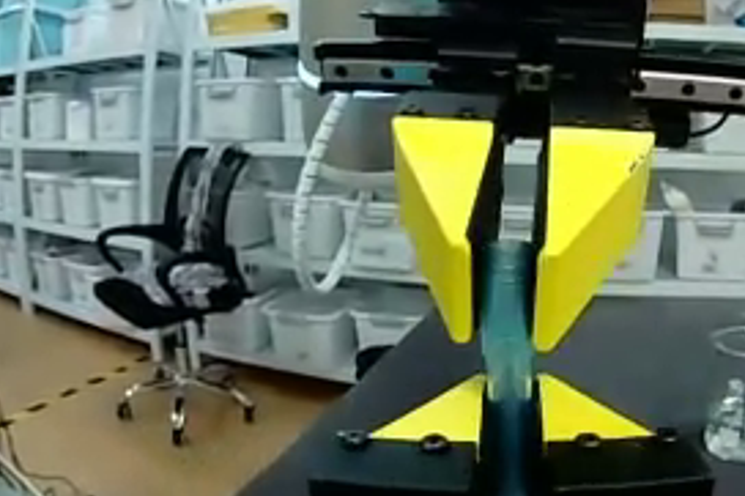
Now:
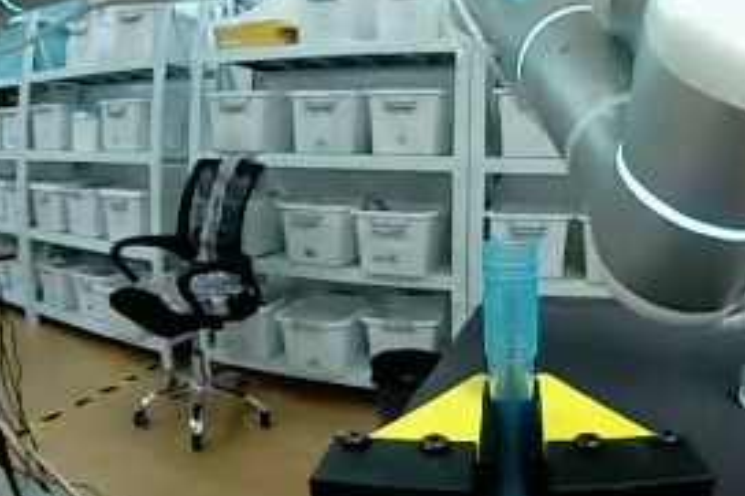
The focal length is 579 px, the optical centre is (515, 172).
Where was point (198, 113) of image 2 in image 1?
[188, 101]
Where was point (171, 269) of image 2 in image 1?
[157, 260]
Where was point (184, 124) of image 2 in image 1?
[175, 112]
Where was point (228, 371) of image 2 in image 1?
[217, 364]
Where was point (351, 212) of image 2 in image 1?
[339, 203]
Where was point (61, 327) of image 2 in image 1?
[55, 317]
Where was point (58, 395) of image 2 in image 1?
[45, 386]
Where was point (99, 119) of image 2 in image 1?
[92, 107]
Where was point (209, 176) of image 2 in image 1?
[196, 165]
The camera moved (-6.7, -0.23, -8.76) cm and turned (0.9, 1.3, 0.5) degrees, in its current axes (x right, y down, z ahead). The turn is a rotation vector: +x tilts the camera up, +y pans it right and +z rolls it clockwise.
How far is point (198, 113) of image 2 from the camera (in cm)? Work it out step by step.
Match in image 1: (188, 101)
Lens distortion: too large to triangulate
Depth ~ 214.2 cm
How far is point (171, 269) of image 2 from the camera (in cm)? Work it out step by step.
Match in image 1: (157, 260)
Lens distortion: too large to triangulate
Depth ~ 215.2 cm
